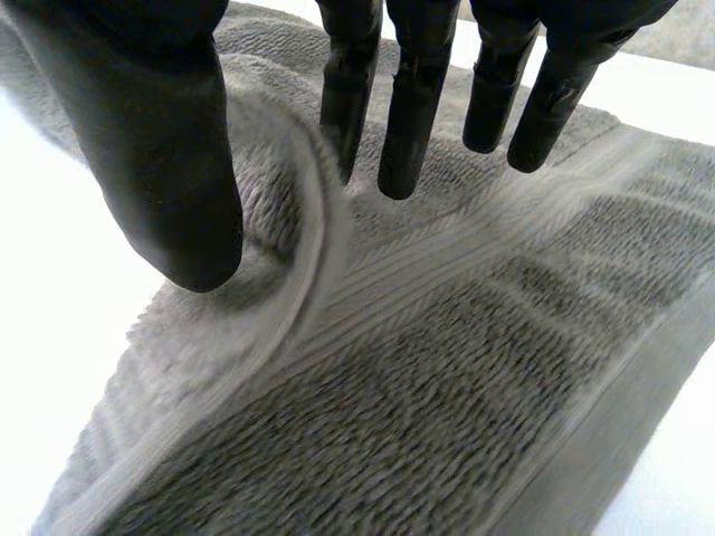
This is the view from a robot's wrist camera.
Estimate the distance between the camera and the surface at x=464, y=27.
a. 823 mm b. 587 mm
b
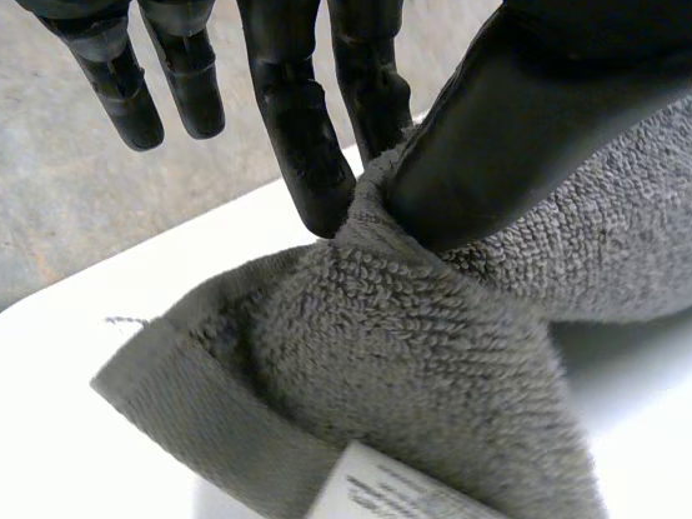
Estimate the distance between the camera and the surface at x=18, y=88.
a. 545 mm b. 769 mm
a
